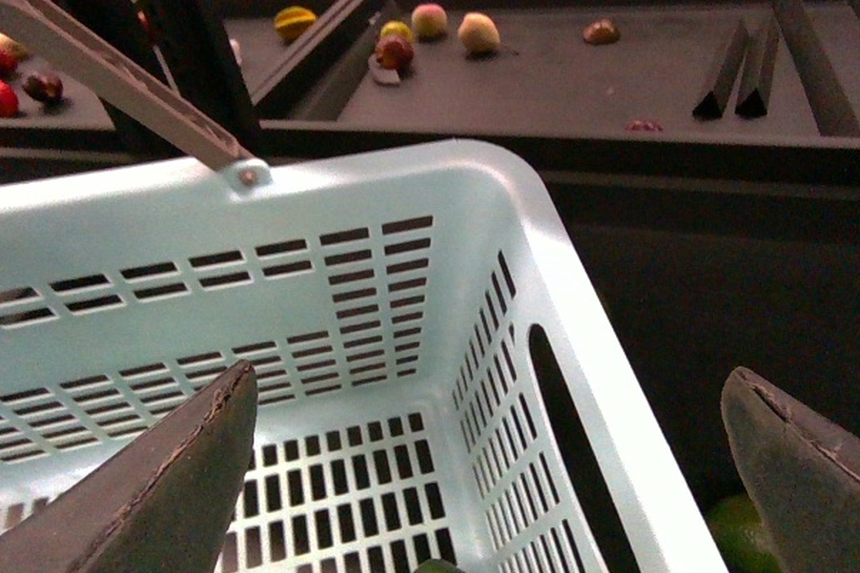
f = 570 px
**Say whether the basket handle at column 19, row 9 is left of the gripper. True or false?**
true

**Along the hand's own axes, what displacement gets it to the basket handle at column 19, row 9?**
left by 0.132 meters, up by 0.050 meters, forward by 0.103 meters

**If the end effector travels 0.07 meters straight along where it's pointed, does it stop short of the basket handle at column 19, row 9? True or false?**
true

